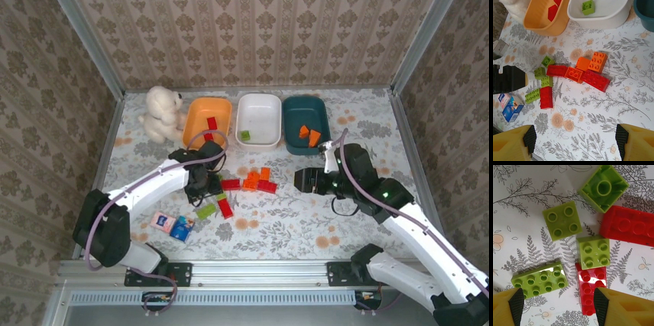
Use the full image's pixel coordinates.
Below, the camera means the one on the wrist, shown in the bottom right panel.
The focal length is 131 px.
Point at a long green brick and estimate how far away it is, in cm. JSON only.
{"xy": [540, 280], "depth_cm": 15.5}
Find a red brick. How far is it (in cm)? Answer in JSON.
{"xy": [590, 287], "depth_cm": 14.5}
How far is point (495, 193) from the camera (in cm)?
13.3
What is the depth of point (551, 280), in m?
0.15
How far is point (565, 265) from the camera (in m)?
0.16
